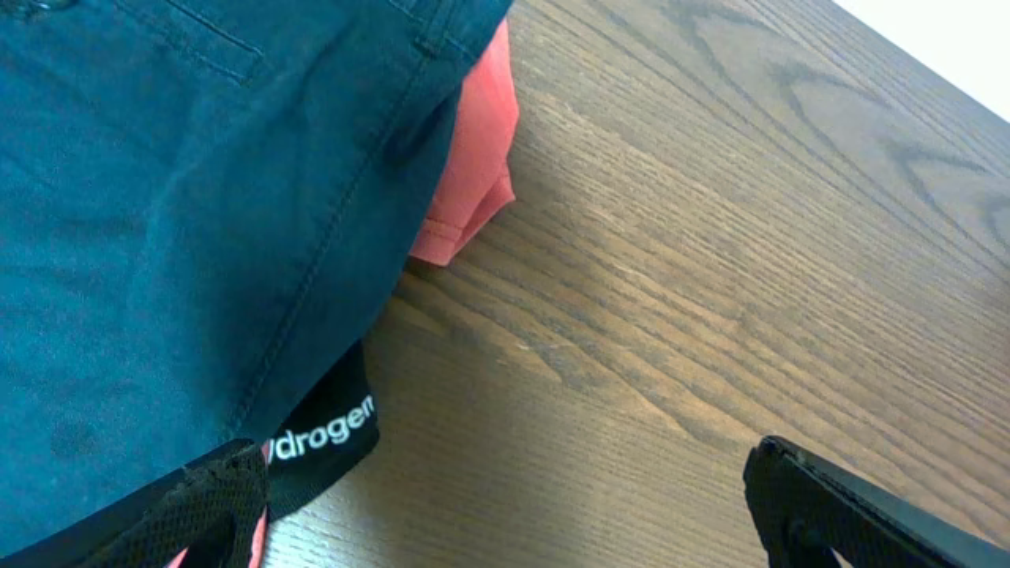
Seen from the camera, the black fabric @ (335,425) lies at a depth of 18.0 cm.
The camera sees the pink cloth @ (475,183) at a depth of 22.7 cm.
